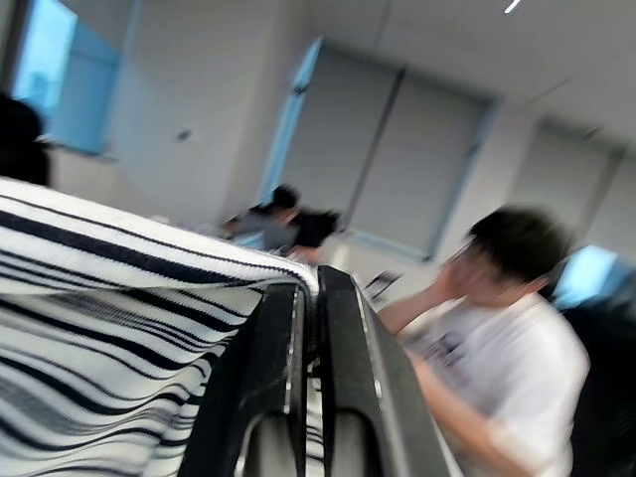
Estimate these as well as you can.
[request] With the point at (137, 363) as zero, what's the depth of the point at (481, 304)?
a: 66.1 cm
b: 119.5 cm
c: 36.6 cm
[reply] a
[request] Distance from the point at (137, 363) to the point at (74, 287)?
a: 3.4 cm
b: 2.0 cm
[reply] a
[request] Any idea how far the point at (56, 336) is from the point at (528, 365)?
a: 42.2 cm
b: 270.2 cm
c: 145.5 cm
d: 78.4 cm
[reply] d
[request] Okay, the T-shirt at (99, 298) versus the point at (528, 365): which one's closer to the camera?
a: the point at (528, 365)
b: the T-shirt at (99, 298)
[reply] b
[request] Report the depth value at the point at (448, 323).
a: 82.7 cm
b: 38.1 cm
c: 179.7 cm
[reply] a
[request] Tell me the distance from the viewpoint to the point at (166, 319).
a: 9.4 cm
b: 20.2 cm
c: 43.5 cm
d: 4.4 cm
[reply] a
